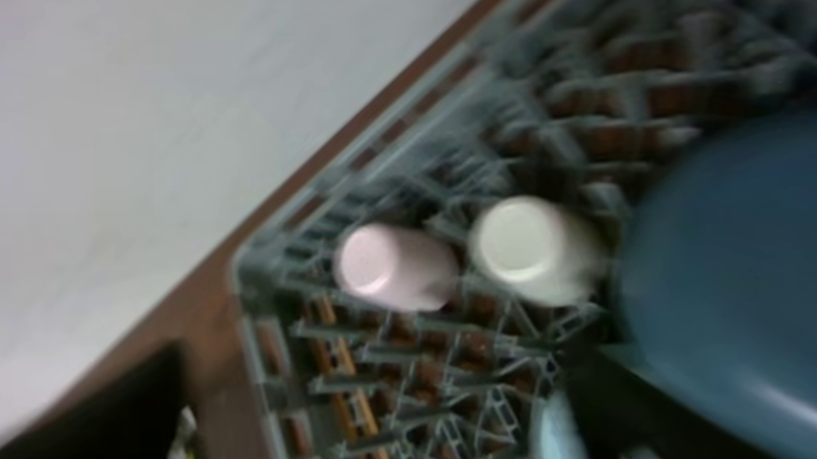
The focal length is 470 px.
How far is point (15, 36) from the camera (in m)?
0.372
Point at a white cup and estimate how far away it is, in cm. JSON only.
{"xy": [534, 243], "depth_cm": 28.6}
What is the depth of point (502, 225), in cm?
30.2
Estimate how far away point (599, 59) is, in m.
0.386
